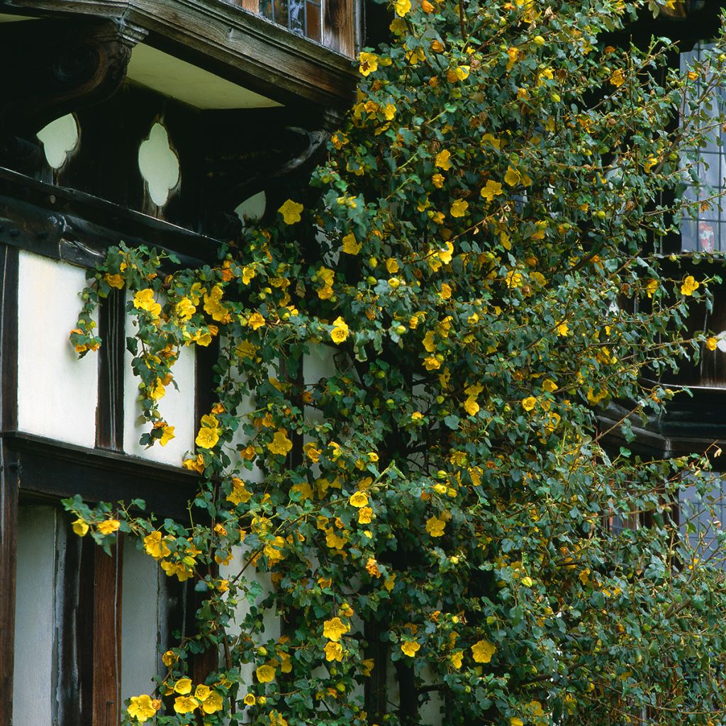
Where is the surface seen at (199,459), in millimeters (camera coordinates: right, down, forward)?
(-716, 424, 13812)

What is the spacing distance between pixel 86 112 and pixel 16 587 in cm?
208

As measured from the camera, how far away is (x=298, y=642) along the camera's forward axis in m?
14.3

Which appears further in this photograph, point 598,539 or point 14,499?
point 598,539

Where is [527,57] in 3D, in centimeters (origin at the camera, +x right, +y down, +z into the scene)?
(81, -151, 1555)

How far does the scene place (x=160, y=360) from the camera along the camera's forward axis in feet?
43.8

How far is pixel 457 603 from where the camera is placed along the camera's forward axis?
1481cm

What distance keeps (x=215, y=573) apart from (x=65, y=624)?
1.19 m

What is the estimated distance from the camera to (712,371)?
874 inches

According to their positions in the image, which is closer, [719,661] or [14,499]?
[14,499]

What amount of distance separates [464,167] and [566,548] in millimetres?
2068

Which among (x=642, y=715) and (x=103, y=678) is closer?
(x=103, y=678)

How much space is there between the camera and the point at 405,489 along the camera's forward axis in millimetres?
13898

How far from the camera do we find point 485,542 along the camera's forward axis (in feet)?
48.4

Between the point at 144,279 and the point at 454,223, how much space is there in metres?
2.98

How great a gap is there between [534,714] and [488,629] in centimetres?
51

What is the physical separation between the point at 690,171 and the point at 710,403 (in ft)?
17.5

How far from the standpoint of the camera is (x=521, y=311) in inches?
612

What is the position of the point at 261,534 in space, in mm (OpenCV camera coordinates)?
(-431, 731, 13453)

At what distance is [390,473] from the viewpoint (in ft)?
45.8

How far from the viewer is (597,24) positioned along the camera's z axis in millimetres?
16250
